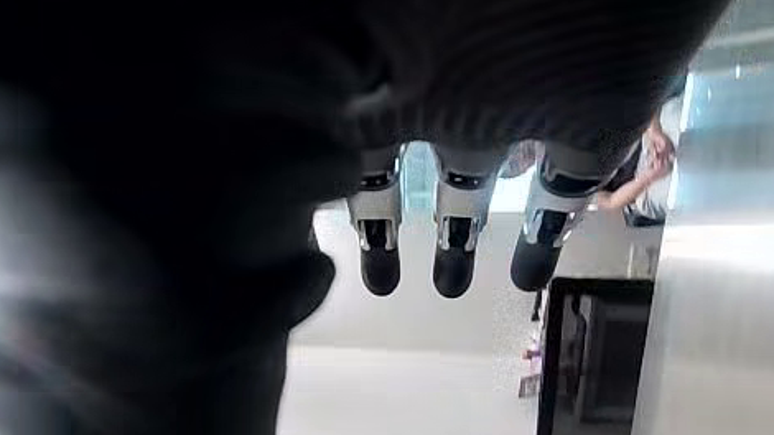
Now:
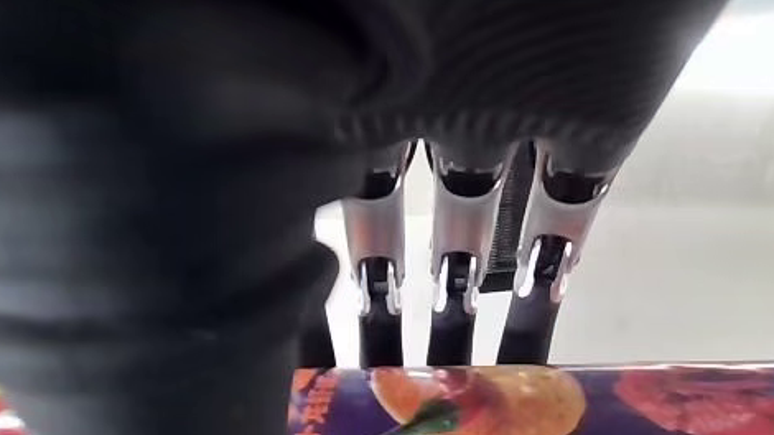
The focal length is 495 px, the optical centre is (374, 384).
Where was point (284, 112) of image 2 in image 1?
on the gripper
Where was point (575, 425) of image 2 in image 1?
out of view
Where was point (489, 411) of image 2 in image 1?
out of view
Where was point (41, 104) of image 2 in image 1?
on the gripper
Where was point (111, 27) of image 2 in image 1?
on the gripper
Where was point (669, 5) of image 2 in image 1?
on the gripper
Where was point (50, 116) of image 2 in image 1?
on the gripper
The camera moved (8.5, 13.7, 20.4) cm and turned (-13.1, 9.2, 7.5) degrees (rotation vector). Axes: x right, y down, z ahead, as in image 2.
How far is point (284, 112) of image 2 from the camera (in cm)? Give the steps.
Same point in image 1: it moves with the camera, so can't triangulate
Estimated depth ≈ 4.8 cm
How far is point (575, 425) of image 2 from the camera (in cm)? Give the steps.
Same point in image 1: out of view, so can't triangulate
Estimated depth ≈ 9.1 cm
